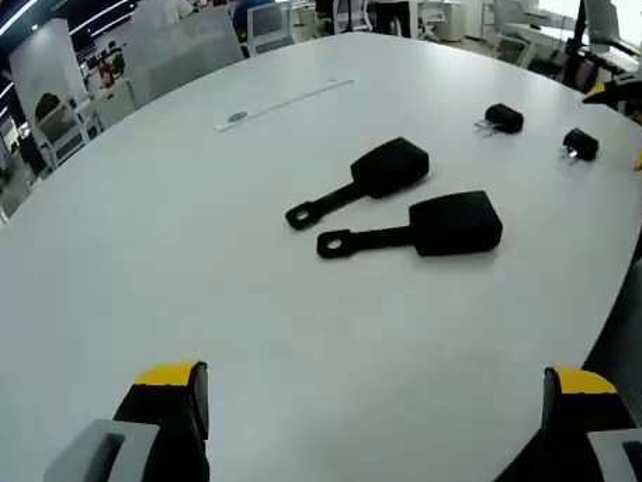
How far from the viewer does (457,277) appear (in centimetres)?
21.2

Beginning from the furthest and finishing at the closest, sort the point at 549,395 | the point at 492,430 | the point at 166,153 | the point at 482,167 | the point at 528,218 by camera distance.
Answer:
1. the point at 166,153
2. the point at 482,167
3. the point at 528,218
4. the point at 492,430
5. the point at 549,395

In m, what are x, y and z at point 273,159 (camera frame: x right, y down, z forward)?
(-0.062, -0.100, 0.359)

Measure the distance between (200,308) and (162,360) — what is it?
0.189 feet

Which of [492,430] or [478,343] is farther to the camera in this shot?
[478,343]

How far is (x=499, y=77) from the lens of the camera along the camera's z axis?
0.476m

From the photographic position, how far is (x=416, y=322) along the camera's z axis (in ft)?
0.642

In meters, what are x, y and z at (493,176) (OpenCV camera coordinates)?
(0.186, -0.070, 0.279)

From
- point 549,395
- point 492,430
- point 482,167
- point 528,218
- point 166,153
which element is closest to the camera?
point 549,395

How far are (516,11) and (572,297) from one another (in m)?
2.722

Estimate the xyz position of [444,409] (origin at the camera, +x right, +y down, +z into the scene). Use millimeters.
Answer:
(72, 107, 153)

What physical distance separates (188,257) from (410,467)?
0.838 ft

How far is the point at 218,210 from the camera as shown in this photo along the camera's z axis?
313 millimetres

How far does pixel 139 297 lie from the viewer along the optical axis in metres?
0.253

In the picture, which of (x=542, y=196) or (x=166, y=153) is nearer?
(x=542, y=196)

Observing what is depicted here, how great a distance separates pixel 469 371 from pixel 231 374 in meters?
0.164

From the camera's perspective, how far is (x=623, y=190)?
0.747 feet

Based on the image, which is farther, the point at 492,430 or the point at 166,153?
the point at 166,153

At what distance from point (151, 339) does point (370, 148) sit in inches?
12.30

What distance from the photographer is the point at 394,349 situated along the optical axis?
18.7cm

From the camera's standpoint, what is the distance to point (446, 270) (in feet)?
0.715

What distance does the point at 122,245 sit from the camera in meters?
0.308

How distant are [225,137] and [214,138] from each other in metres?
0.022
